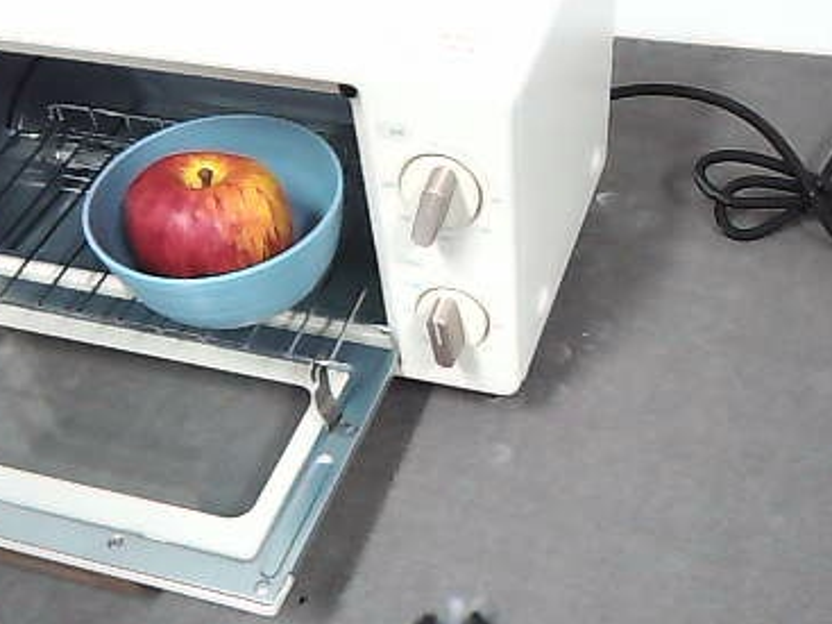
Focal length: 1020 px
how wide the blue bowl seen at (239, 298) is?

11.5cm

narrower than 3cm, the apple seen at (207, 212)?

no

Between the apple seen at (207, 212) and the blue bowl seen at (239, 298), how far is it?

3.9cm

